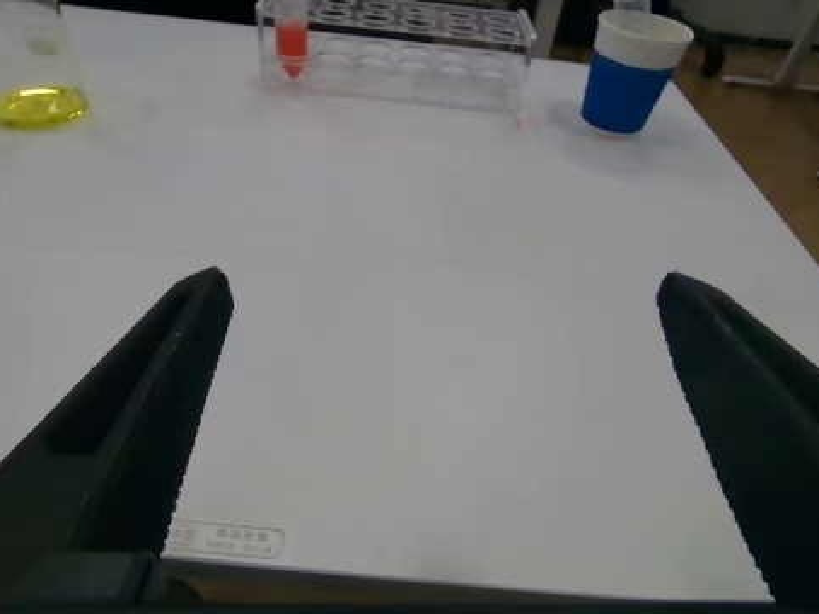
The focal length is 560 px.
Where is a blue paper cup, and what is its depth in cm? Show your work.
Pixel: (640, 43)
Edges: (590, 65), (667, 79)
Apparent size = sqrt((667 - 590)^2 + (79 - 65)^2) = 78 px
Real size: about 6.4 cm
Distance = focal length * real size / apparent size = 560 * 6.4 / 78 = 45.9 cm
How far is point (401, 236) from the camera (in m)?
0.368
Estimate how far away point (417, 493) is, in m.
0.238
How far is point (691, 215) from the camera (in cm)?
42.2
